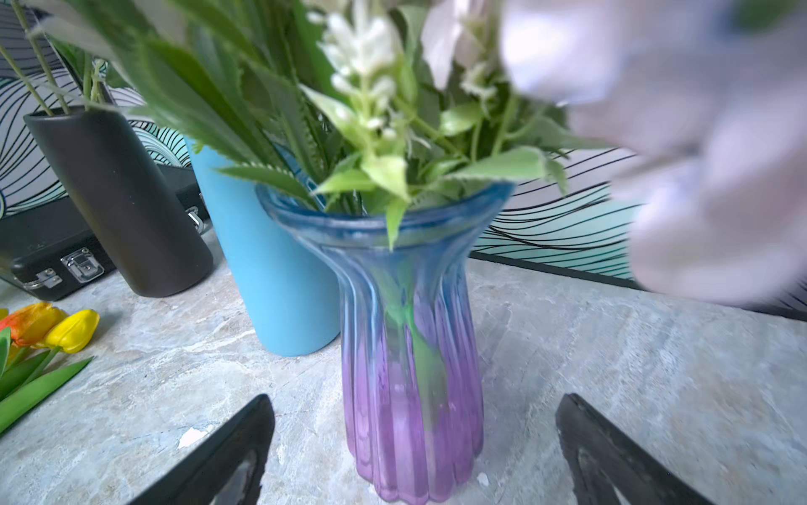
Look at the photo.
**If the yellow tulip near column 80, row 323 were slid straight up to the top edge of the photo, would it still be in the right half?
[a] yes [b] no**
b

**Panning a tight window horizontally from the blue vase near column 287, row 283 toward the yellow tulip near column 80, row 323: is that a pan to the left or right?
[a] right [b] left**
b

